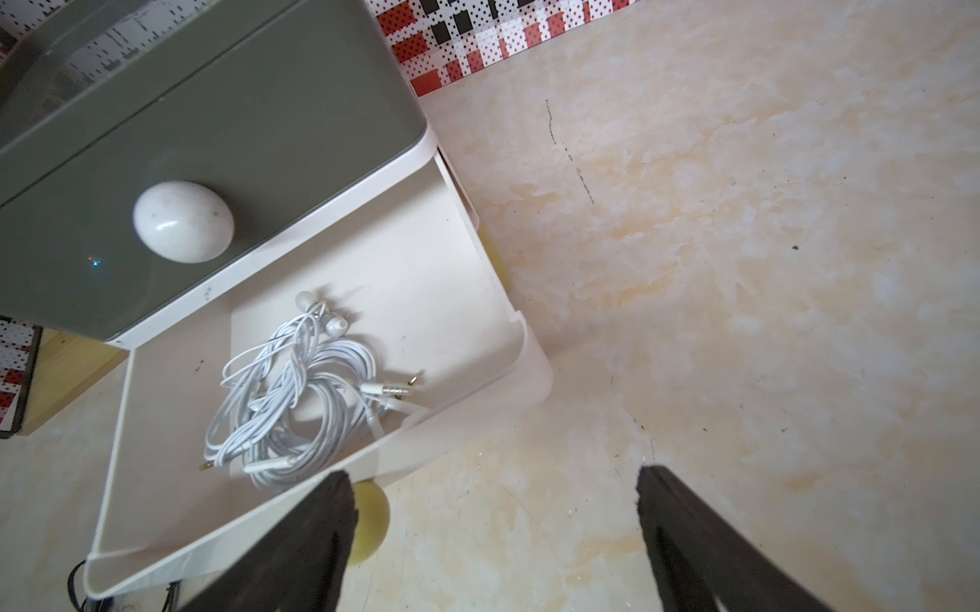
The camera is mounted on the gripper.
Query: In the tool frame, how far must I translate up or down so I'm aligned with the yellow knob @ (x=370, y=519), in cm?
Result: 5 centimetres down
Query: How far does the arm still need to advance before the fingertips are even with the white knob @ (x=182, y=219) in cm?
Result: 6 centimetres
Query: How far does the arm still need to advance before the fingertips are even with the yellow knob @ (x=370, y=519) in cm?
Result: 2 centimetres
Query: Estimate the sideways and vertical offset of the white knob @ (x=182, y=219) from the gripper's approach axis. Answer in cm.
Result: 12 centimetres to the left, 6 centimetres up
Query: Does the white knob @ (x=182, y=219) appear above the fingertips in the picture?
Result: yes
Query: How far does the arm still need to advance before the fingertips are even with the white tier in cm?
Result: 14 centimetres
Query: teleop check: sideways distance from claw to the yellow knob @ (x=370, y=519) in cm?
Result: 5 centimetres to the left
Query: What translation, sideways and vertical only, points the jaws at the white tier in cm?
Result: 2 centimetres to the left, 2 centimetres up
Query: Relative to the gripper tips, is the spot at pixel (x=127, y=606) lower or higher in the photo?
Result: lower
